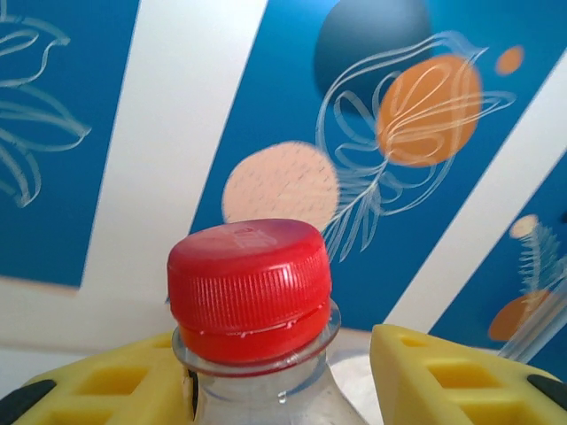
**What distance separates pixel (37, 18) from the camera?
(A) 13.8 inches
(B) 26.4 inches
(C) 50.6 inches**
(A)

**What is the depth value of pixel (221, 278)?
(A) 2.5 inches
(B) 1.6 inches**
(A)

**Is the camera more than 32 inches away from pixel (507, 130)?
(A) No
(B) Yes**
(A)

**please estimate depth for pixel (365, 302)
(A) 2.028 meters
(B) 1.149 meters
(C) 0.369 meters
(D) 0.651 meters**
(D)

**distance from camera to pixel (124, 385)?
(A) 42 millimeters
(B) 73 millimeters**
(B)

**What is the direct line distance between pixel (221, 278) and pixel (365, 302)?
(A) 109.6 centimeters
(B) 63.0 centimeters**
(B)

